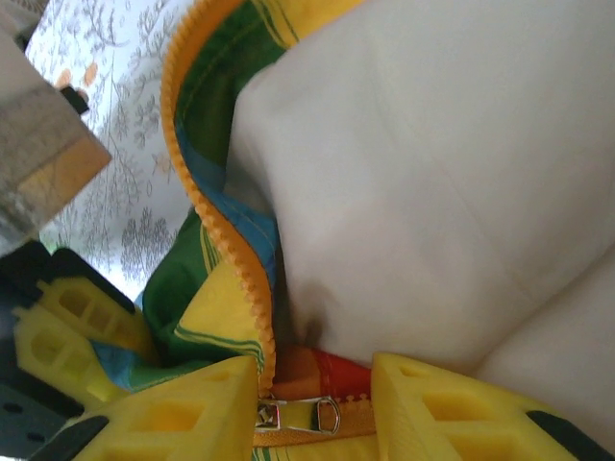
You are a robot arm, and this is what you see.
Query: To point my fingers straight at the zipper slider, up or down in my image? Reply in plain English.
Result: Looks like down.
